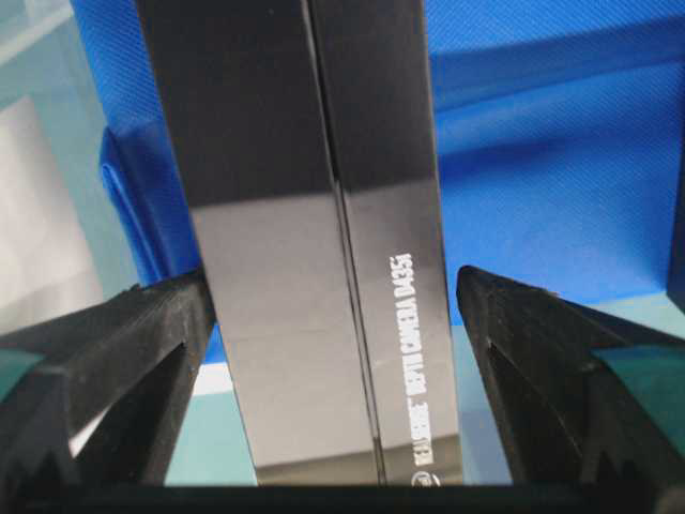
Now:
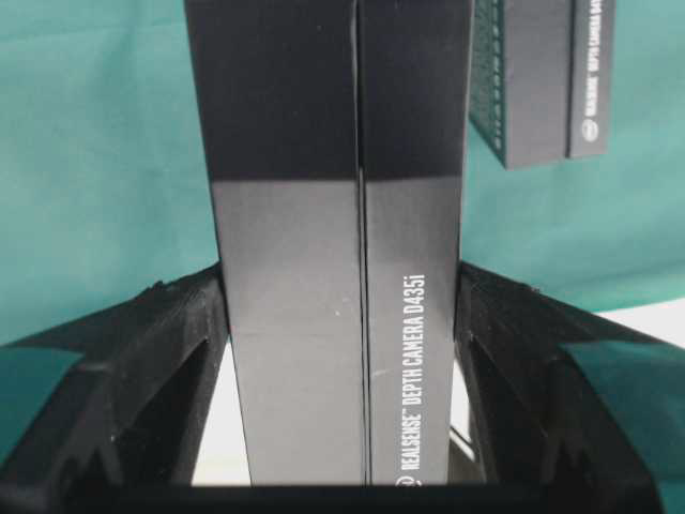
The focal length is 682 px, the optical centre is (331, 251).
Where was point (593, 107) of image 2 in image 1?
out of view
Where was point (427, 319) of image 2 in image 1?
moved
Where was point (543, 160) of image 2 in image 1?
out of view
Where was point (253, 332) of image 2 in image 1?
moved
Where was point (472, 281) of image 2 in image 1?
on the gripper
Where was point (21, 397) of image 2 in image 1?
on the gripper
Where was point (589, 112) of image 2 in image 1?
out of view
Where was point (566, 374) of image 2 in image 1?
on the gripper
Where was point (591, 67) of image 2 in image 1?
out of view
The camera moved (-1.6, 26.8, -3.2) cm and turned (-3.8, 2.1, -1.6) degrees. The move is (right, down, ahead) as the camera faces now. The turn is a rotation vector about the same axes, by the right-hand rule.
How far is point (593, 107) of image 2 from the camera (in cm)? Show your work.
Same point in image 1: out of view, so can't triangulate
Estimated depth ≈ 34.8 cm
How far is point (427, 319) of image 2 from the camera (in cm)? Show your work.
Same point in image 1: it moved, so can't triangulate
Estimated depth ≈ 15.6 cm
